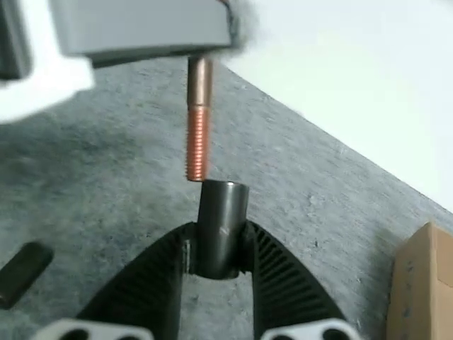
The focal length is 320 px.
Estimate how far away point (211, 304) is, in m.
0.21
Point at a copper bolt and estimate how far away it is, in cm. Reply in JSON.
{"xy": [197, 127], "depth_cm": 12.7}
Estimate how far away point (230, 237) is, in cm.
12.2
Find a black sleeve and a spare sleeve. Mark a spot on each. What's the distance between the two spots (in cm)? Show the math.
Black sleeve: at (221, 205), depth ≈ 12.2 cm
Spare sleeve: at (23, 271), depth ≈ 18.0 cm
Difference across the image ≈ 12.3 cm
Depth difference = 18.0 − 12.2 = 5.8 cm
Straight-line distance = √(difference across the image² + depth difference²) = √(12.3² + 5.8²) = 13.6 cm
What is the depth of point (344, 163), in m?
0.42
